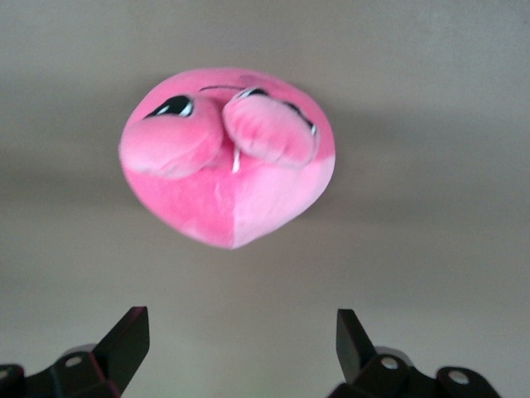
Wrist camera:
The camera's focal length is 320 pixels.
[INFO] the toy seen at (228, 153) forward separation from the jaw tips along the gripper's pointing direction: 5.0 cm
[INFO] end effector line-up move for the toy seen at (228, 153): 1.3 cm to the left, then 8.4 cm up
